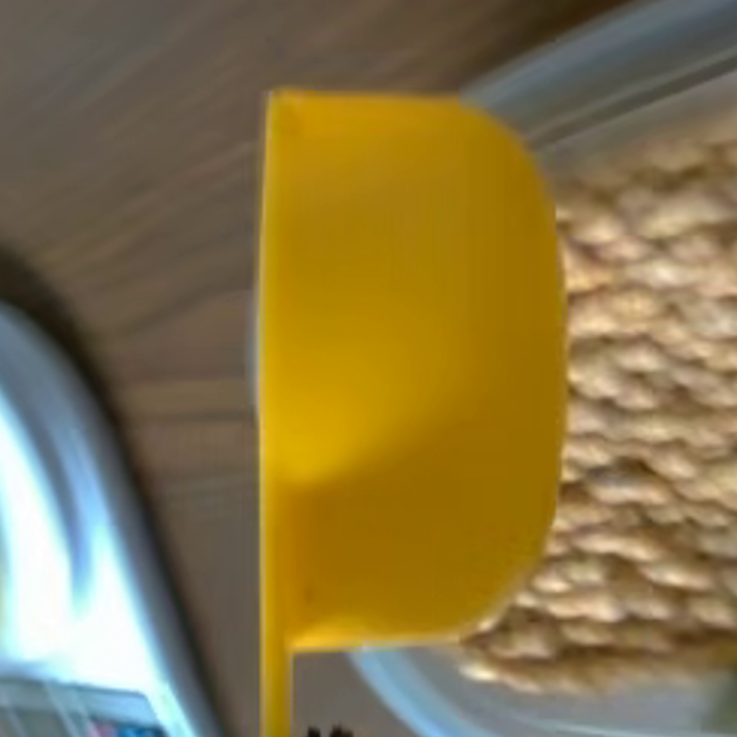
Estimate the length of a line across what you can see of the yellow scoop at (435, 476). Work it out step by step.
True size: about 3.0 cm
Opposite edges: (262, 478), (558, 476)
Size in pixels = sqrt((558 - 262)^2 + (478 - 476)^2) = 296 px
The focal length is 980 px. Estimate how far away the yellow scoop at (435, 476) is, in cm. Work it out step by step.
Depth = focal length * true size / size in pixels = 980 * 3.0 / 296 = 9.9 cm
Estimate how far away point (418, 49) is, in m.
0.23
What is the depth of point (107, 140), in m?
0.31
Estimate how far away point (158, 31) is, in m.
0.28
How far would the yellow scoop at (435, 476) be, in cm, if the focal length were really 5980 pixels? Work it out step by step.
Depth = focal length * true size / size in pixels = 5980 * 3.0 / 296 = 60.6 cm
